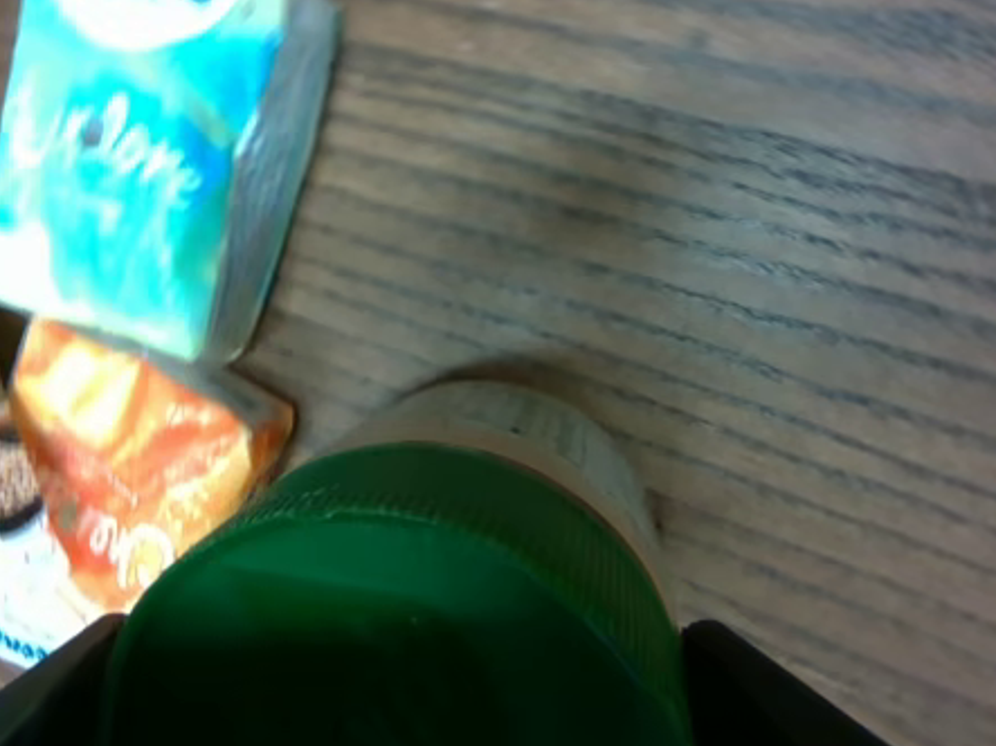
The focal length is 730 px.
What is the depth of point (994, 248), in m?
0.126
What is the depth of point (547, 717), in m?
0.065
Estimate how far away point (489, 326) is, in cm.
14.8
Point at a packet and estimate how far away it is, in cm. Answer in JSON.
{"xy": [169, 79], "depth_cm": 12.2}
